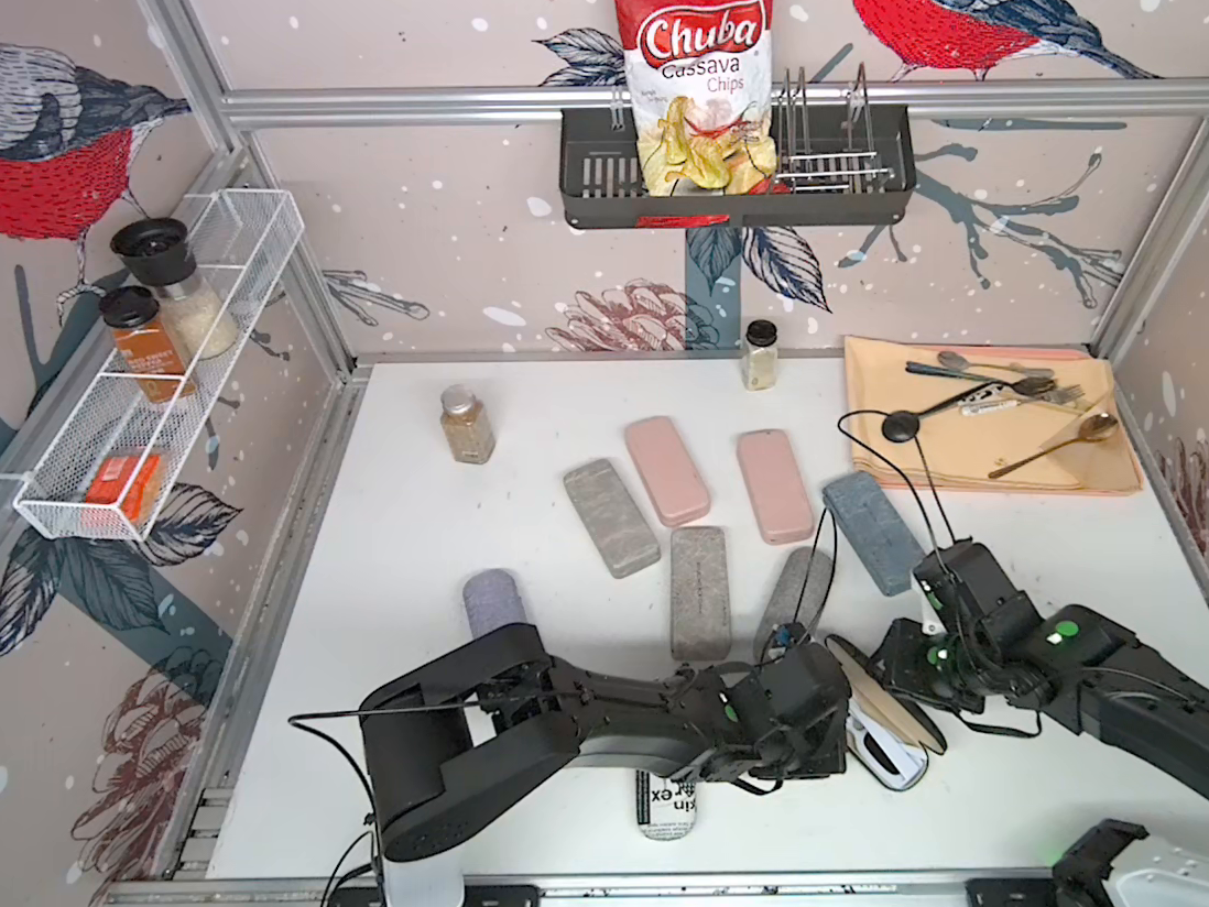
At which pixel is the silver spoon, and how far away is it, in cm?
(951, 357), 121.4 cm
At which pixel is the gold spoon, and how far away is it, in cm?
(1100, 424), 111.5 cm
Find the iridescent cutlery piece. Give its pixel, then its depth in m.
(911, 363), 1.216 m
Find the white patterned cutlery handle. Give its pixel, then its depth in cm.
(989, 400), 116.4 cm
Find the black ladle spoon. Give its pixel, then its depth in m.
(901, 425), 1.134 m
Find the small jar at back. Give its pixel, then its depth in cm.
(763, 362), 114.8 cm
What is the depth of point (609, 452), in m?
1.115
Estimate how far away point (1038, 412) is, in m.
1.151
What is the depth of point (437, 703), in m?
0.499
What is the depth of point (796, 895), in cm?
78.0
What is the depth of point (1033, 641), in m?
0.603
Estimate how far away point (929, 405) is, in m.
1.153
